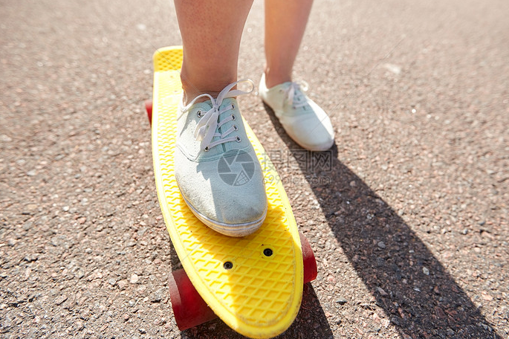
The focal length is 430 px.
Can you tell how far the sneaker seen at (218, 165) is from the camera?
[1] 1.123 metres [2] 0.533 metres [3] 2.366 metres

2

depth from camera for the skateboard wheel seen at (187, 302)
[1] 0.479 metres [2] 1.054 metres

1

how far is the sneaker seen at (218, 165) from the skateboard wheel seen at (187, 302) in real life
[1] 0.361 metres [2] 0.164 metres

2

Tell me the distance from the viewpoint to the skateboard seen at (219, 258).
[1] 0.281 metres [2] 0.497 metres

2

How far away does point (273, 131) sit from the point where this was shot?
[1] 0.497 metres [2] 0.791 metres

2

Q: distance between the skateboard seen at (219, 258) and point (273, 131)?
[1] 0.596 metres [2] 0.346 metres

2

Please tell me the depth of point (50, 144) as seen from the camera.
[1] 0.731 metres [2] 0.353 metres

1

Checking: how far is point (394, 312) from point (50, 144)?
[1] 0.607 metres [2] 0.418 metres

1

